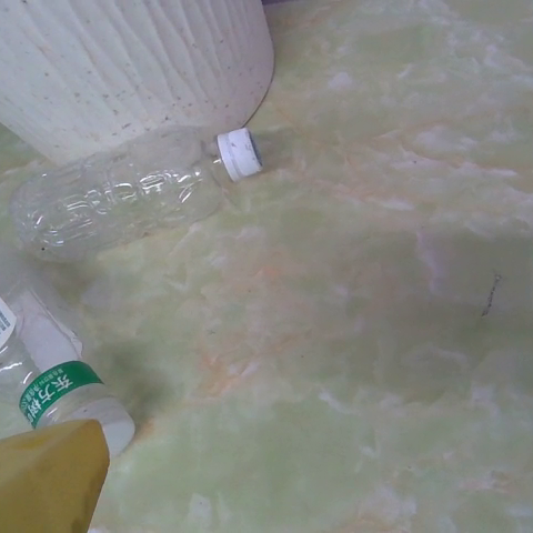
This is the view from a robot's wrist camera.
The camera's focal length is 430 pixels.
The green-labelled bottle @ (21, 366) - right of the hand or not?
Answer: No
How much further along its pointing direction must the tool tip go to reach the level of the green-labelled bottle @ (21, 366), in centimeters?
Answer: 11.5 centimeters
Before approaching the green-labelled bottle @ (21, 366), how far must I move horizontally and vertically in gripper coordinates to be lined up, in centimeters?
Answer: Left: 15.6 centimeters and down: 7.1 centimeters
